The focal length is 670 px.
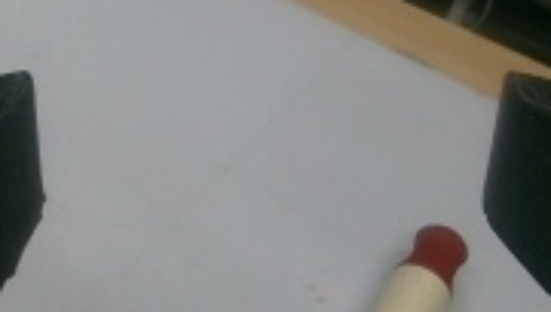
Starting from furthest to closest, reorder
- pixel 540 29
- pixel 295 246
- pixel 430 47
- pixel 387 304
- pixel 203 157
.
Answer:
1. pixel 540 29
2. pixel 430 47
3. pixel 203 157
4. pixel 295 246
5. pixel 387 304

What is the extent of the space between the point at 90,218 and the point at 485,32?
1.608 m

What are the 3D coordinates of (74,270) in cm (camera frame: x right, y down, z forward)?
(-7.6, 4.3, 25.1)

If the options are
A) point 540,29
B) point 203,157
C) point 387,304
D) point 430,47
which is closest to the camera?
point 387,304

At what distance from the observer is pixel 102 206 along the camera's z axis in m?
0.274

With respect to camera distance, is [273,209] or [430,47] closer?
[273,209]

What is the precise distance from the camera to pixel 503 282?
297mm

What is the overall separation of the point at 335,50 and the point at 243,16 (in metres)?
0.059

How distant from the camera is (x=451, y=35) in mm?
466

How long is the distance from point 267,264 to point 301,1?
236 mm

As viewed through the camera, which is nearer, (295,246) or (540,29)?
(295,246)

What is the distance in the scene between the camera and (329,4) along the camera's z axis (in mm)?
460

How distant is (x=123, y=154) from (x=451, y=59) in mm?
238

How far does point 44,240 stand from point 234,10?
7.80 inches

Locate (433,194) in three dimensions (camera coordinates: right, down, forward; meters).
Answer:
(0.073, 0.017, 0.324)

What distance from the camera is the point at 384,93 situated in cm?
37.3

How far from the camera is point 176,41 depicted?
0.365 metres

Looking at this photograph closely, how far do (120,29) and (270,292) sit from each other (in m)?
0.178

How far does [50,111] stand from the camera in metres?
0.306

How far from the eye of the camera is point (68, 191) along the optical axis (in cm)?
27.6

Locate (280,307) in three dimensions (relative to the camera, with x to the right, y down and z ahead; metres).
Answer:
(0.001, 0.057, 0.262)

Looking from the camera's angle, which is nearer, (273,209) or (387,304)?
(387,304)

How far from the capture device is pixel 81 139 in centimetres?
29.8
